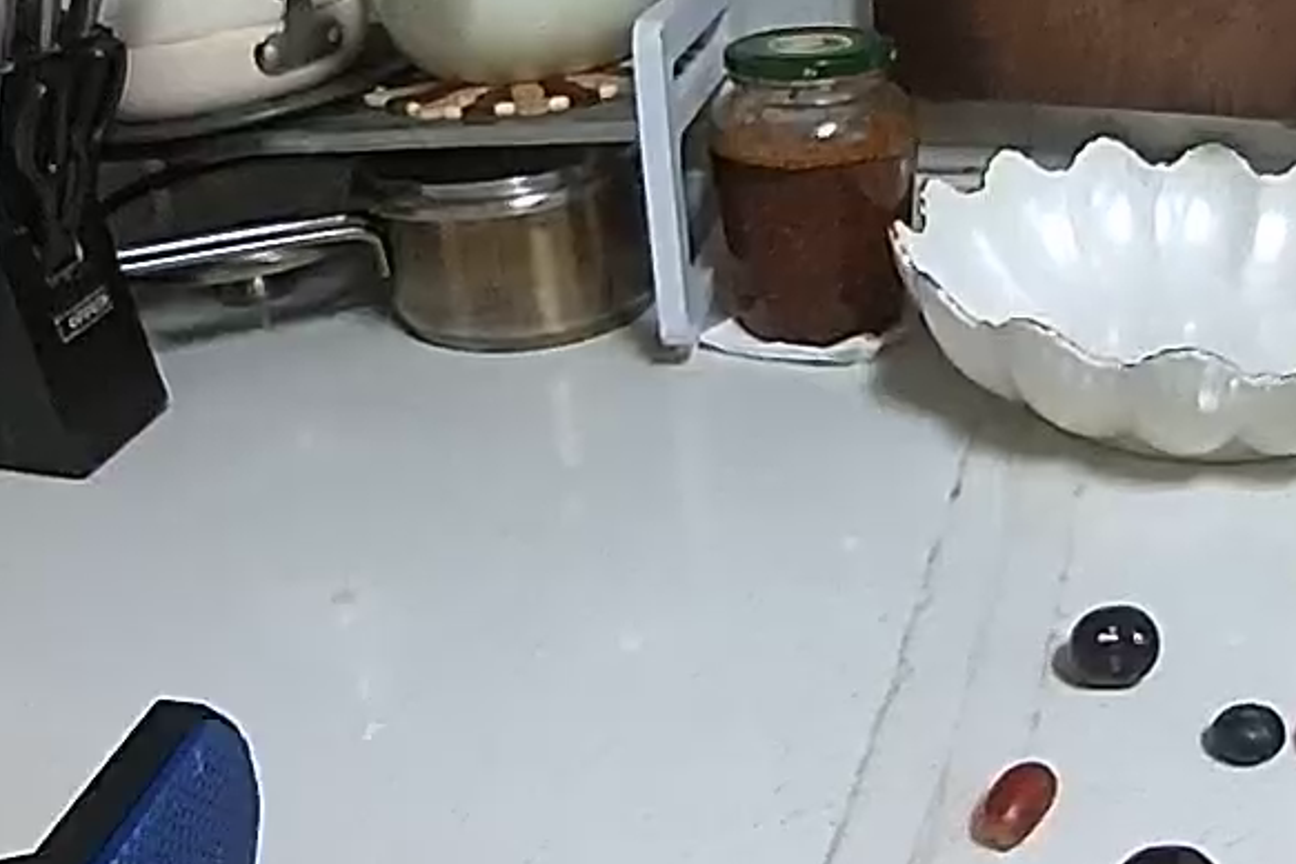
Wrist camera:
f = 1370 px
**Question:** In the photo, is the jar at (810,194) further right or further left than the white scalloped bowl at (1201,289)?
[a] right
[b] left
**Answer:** [b]

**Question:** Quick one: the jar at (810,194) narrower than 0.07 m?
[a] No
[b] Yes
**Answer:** [a]

